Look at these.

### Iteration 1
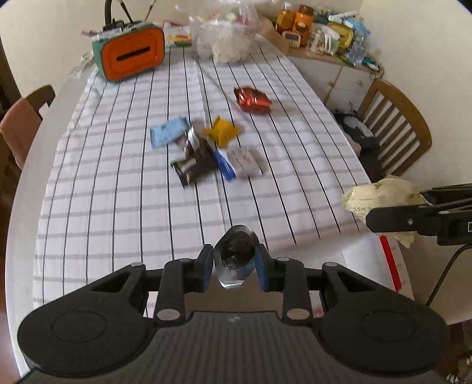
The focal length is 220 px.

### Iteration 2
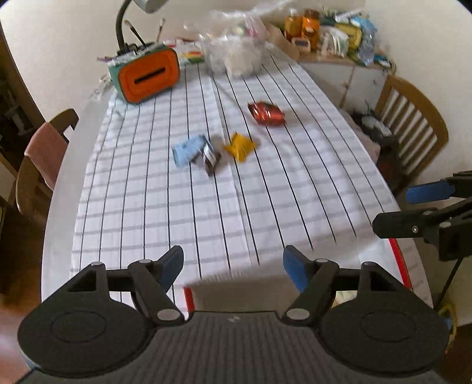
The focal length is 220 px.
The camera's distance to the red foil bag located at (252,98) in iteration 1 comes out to 0.419 m.
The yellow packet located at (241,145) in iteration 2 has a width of 0.053 m.
